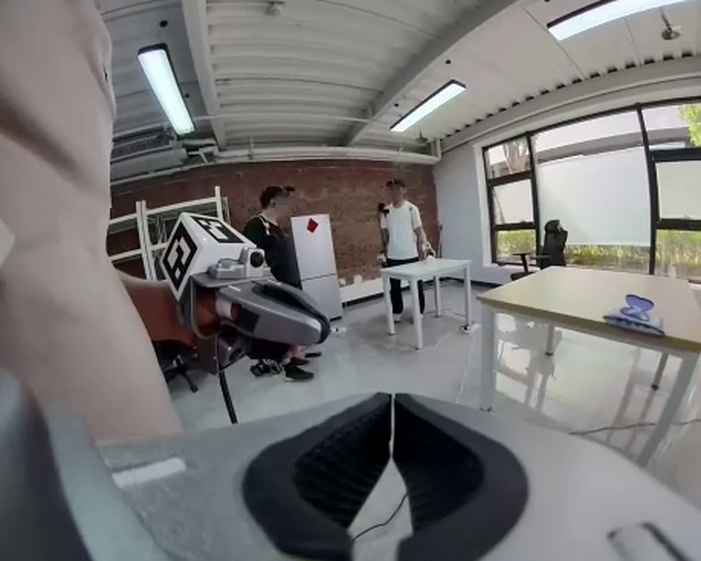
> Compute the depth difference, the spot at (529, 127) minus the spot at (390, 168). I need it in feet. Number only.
-5
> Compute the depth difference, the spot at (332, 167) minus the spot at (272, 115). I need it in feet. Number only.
4
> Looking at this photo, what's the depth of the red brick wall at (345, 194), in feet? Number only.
13
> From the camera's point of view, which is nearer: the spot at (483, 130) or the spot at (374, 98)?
spot at (374, 98)
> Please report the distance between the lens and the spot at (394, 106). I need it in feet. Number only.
9
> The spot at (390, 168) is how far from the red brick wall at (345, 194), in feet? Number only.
4
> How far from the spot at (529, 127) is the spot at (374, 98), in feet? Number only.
8
